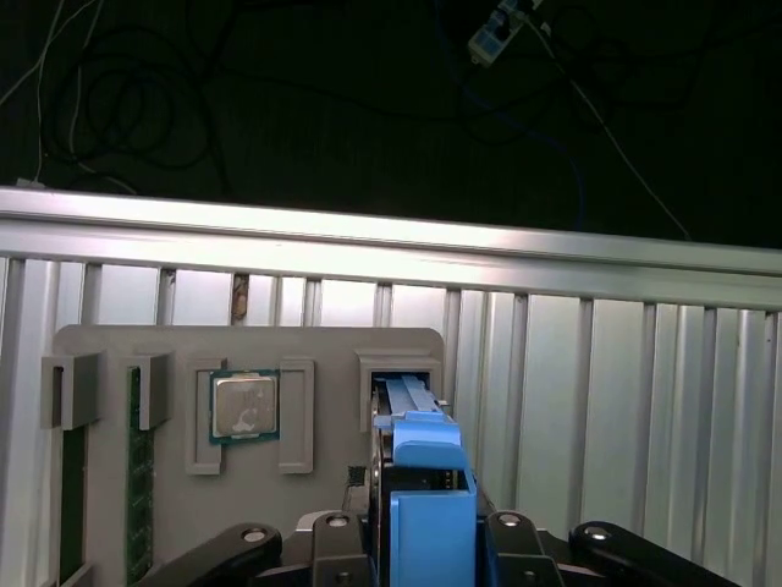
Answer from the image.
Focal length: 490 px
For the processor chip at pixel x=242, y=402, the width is 3.3 cm.
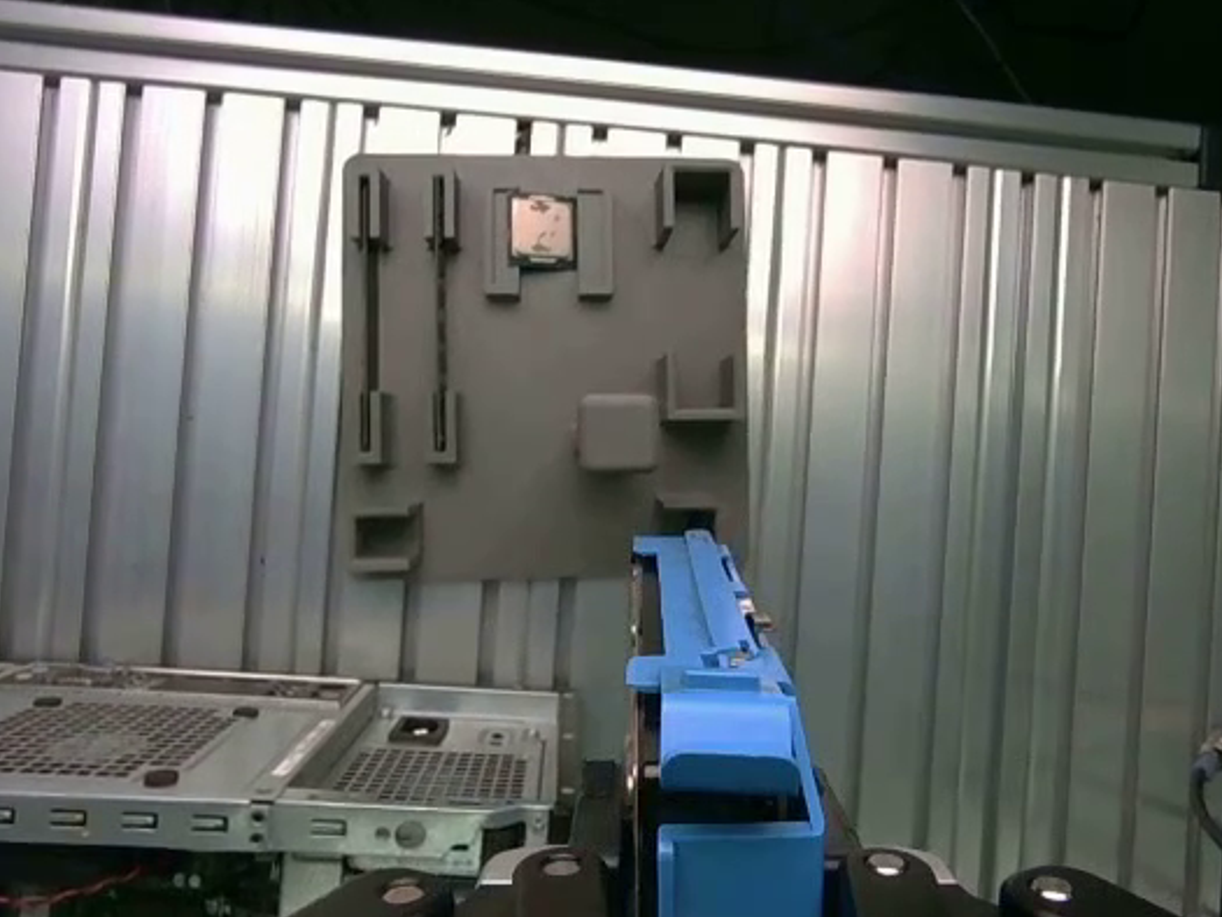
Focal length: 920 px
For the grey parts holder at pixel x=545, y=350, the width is 20.2 cm.
